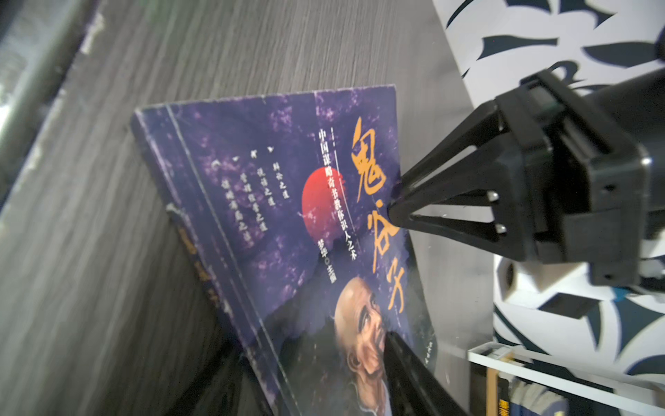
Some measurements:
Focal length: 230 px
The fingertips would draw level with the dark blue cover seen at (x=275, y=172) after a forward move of 0.031 m.
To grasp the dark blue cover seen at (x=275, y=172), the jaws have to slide left.
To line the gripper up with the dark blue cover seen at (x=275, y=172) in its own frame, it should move 0.016 m left and 0.057 m up.
